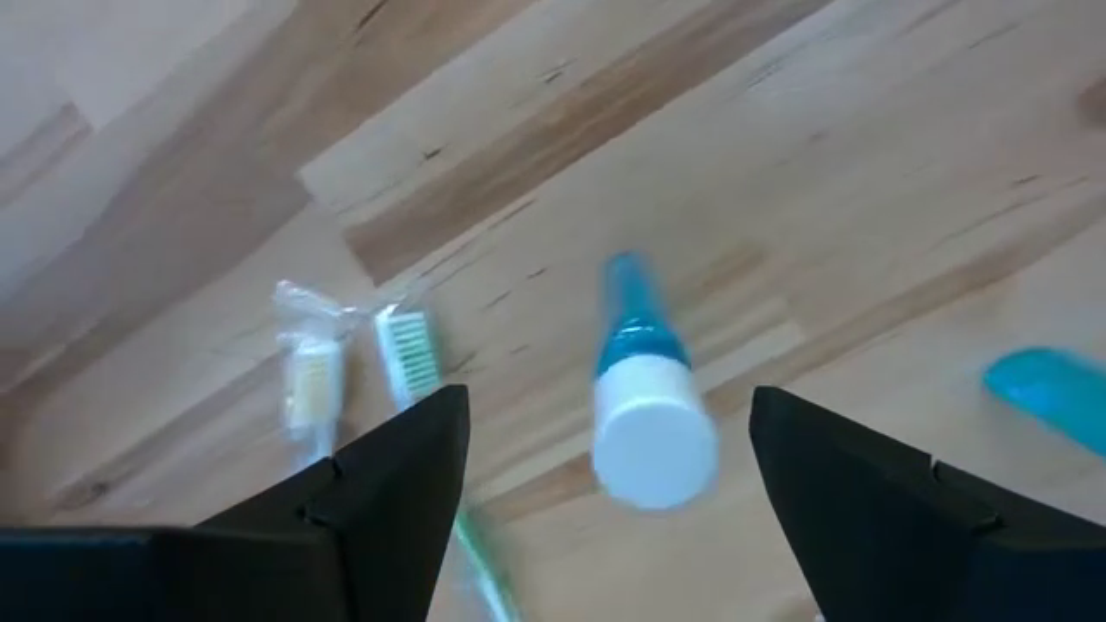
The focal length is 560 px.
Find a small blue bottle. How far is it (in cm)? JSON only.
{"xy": [643, 389], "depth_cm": 10.2}
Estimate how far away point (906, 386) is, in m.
0.19
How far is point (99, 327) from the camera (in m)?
0.20
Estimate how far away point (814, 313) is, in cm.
18.4
